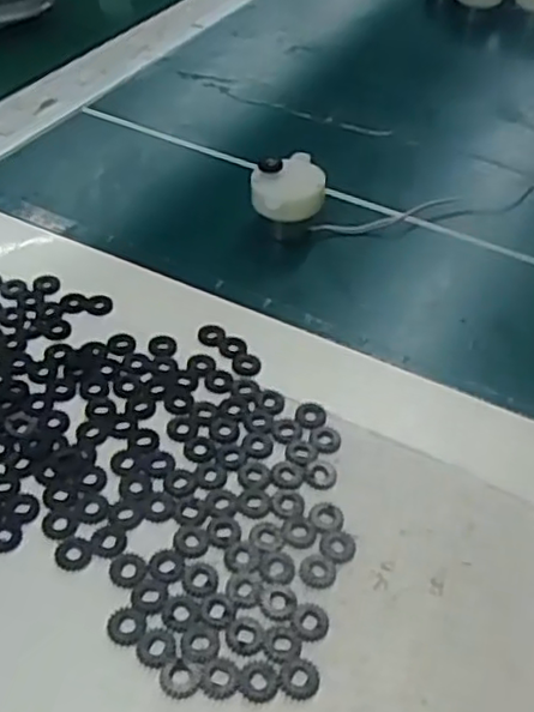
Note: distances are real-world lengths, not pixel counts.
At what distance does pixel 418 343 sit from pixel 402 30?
1.025 ft

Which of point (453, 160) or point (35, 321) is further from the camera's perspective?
point (453, 160)

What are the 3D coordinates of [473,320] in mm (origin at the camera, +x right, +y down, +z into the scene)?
(84, -15, 315)

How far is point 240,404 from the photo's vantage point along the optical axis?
270 mm

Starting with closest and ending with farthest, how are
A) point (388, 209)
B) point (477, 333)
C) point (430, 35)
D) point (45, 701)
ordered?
point (45, 701) → point (477, 333) → point (388, 209) → point (430, 35)

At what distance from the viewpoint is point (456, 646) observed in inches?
8.42

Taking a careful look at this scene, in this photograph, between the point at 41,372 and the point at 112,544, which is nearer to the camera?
the point at 112,544

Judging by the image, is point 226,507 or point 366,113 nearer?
point 226,507

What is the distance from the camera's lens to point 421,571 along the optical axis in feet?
0.753

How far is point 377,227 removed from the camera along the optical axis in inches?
13.85

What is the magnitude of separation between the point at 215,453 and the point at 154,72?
27.8 cm

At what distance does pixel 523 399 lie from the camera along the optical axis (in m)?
0.285

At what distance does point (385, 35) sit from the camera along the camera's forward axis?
515 mm

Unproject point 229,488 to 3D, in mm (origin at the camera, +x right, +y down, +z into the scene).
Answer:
(-12, 42, 245)

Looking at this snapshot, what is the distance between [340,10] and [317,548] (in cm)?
43.5

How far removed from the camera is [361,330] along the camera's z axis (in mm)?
307

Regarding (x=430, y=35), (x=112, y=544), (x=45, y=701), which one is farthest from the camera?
(x=430, y=35)

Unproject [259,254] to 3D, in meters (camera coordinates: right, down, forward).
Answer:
(-0.003, -0.045, 0.336)

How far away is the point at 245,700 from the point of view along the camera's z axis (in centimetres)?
20.1

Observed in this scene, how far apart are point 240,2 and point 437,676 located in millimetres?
467

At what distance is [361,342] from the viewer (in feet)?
0.987

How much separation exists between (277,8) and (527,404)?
0.360 metres

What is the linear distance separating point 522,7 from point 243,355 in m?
0.375
